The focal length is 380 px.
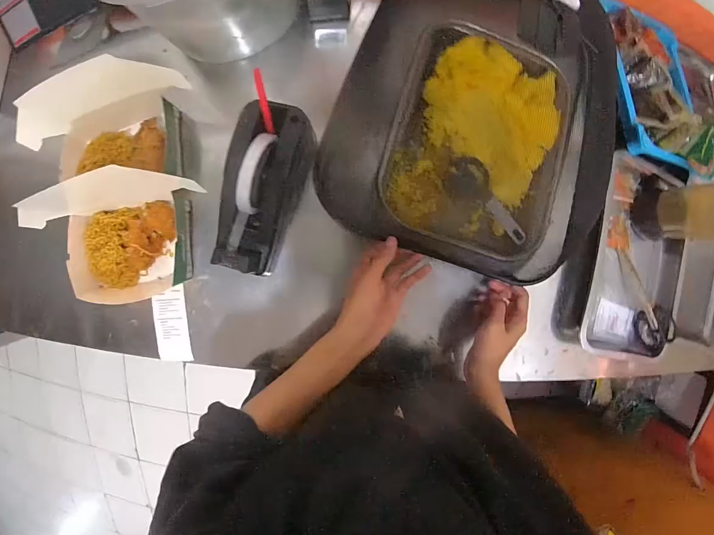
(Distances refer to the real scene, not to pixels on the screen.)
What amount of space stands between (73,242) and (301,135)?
34.9cm

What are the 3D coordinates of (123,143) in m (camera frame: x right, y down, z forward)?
(-0.324, -0.177, 0.427)

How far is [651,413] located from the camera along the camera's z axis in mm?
894

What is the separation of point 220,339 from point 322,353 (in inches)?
8.85

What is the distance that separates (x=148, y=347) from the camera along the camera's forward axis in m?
0.480

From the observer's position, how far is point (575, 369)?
1.618 feet

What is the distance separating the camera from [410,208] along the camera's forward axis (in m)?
0.456

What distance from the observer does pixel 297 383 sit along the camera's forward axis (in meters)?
0.355

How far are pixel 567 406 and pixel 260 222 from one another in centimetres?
109.0

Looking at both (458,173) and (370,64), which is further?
(458,173)

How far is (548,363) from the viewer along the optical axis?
19.57 inches

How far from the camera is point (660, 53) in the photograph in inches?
15.72

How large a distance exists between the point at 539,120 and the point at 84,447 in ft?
7.342

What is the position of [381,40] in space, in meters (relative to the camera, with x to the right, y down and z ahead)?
(0.028, -0.291, 0.415)

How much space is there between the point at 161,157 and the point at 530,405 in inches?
45.04

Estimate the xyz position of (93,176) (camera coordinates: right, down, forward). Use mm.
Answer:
(-316, -114, 358)

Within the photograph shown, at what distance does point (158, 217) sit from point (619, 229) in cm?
67.1

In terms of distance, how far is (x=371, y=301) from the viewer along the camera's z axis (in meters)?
0.381

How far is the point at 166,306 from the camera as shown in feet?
1.574
